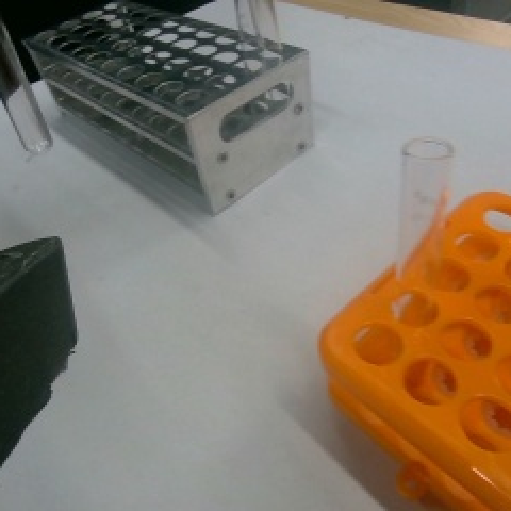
Operator: With respect to the picture, does the test tube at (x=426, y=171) head down or up to reach the orange rack at (x=446, y=384)?
Robot: down
Operator: Is the test tube too broad to fit between fingers with a 0.032 m opening? (yes/no)
Robot: no
Operator: Does the test tube need to be pushed right or left to be horizontally centred in the photo?
Robot: left
